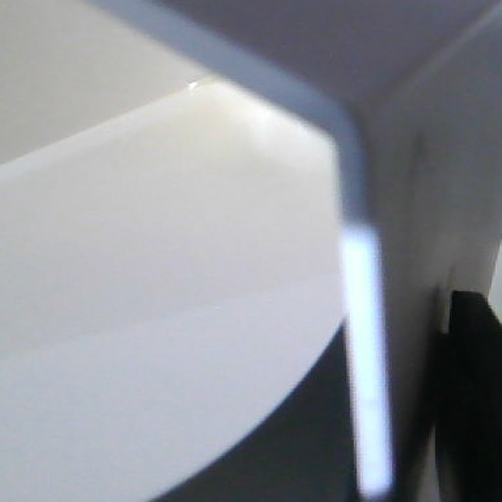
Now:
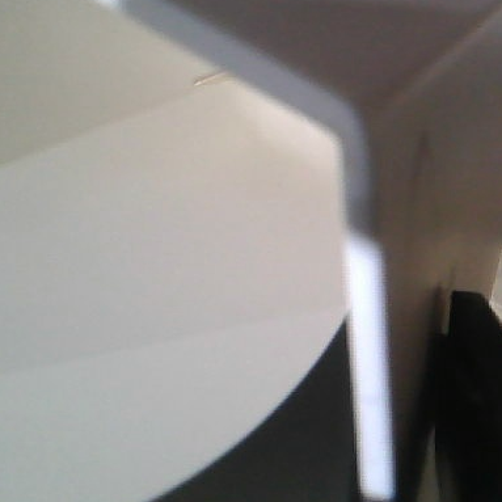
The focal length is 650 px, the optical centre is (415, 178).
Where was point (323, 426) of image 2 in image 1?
on the gripper
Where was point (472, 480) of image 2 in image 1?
on the gripper
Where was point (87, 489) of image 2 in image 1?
out of view
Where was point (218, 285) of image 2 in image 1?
[53, 343]
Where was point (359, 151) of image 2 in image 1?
moved
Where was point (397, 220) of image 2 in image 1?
moved
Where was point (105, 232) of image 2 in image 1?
out of view
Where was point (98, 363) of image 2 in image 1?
out of view
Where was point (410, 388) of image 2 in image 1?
on the gripper
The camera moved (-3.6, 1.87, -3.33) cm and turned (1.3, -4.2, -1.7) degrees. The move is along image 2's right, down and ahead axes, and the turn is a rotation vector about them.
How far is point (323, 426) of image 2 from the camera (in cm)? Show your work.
Match in image 1: it moves with the camera, so can't triangulate
Depth: about 7.6 cm
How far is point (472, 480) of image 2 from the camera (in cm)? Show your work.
Match in image 1: it moves with the camera, so can't triangulate
Depth: about 9.2 cm
